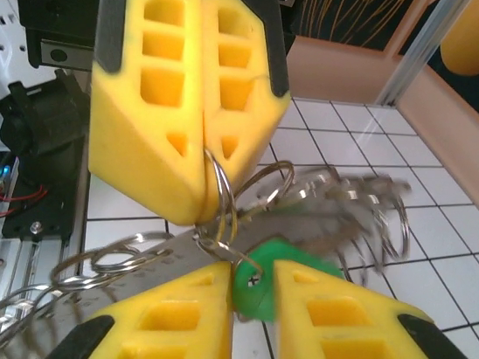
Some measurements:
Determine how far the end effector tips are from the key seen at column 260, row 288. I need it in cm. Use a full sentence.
The straight-line distance between the gripper tips and the key seen at column 260, row 288 is 0.5 centimetres.
